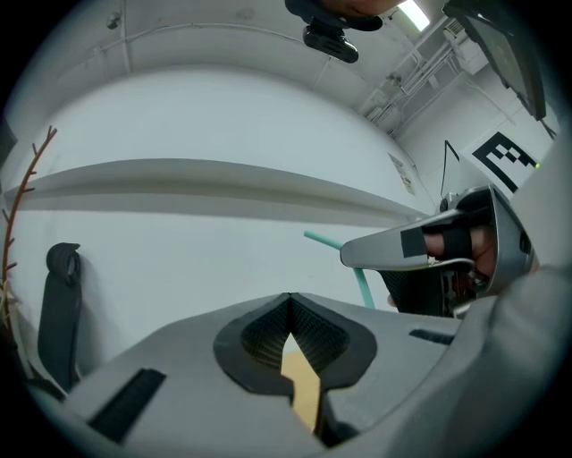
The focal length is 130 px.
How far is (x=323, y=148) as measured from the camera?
0.71m

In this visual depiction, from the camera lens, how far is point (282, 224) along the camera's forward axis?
63.8cm

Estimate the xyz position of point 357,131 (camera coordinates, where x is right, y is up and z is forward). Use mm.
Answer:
(719, 962, 1096)

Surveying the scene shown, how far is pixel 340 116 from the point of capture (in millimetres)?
1095

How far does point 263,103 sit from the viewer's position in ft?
2.29

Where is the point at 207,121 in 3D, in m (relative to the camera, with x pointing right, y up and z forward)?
(-0.379, 0.513, 0.495)

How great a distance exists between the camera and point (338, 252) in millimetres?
699

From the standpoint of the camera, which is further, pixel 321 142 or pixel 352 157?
pixel 352 157

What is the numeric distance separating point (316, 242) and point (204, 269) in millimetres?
521

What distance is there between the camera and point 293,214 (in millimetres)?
680

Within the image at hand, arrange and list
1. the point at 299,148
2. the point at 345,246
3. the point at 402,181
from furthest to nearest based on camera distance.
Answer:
1. the point at 402,181
2. the point at 299,148
3. the point at 345,246

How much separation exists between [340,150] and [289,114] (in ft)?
1.37

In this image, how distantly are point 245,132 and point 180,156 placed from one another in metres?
0.31

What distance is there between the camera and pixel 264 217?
2.017 ft

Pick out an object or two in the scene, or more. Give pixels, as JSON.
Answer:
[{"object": "straw", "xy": [357, 273]}]

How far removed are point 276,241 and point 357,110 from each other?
223.8cm

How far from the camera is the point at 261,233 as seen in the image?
1.926 feet
